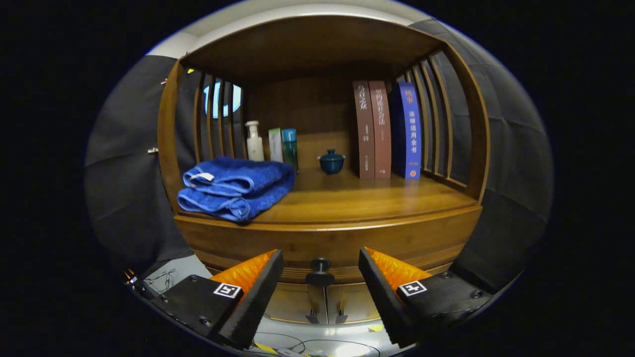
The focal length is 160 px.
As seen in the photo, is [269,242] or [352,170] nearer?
[269,242]

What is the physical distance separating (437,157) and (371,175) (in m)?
0.171

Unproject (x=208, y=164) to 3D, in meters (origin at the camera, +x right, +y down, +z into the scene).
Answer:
(-0.223, -0.046, 0.262)

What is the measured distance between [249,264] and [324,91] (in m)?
0.555

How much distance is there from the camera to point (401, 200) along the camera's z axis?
0.231 meters

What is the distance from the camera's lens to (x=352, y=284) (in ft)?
0.665

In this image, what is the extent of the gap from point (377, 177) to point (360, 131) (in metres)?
0.129

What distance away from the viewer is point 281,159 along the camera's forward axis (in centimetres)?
43.4

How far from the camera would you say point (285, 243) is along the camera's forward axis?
0.631 feet

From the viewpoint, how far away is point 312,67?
1.201 feet

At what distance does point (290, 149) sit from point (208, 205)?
269 millimetres

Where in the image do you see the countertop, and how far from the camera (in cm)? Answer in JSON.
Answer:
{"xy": [357, 198], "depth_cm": 25.8}

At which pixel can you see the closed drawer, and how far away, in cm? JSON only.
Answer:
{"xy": [327, 243], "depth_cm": 18.9}

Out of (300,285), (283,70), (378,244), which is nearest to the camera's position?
(378,244)

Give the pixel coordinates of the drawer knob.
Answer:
[320,271]

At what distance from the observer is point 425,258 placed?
19.4 cm

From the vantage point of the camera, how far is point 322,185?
1.107ft

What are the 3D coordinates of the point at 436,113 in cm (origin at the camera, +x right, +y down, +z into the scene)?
(26.1, -18.7, 26.4)

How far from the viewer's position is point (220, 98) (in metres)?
0.315

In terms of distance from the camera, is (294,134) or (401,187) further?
(294,134)
